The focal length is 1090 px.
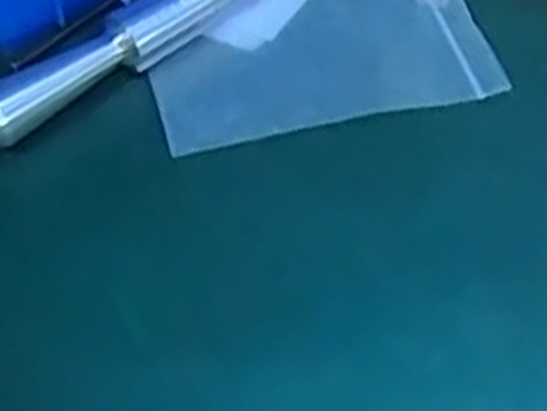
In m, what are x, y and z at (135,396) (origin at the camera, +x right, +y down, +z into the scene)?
(-0.042, 0.058, 0.327)

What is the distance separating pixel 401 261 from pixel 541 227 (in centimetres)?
4.9

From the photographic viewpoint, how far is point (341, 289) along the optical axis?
342mm

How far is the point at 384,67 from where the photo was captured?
403mm

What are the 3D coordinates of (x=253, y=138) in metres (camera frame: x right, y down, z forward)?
(-0.007, -0.023, 0.381)

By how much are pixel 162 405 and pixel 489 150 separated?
0.473ft

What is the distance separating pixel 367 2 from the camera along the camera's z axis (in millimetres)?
419

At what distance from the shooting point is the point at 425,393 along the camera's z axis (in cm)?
32.5

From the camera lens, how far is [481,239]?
355 mm

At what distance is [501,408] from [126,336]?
4.53 inches

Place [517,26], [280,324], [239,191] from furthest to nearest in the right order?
1. [517,26]
2. [239,191]
3. [280,324]

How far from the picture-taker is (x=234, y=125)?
0.382 meters

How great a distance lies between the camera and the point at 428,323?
0.337 m

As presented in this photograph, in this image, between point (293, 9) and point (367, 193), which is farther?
point (293, 9)

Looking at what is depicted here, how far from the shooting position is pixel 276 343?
1.085 ft

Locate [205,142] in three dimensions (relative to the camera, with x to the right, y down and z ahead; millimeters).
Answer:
(-24, -22, 379)

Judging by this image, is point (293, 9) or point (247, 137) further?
point (293, 9)

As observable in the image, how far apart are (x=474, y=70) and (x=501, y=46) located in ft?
0.055

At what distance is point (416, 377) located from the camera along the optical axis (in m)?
0.328

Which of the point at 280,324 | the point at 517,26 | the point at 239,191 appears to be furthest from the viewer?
the point at 517,26

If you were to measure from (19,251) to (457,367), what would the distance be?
5.97 inches

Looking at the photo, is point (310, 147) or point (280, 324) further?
point (310, 147)
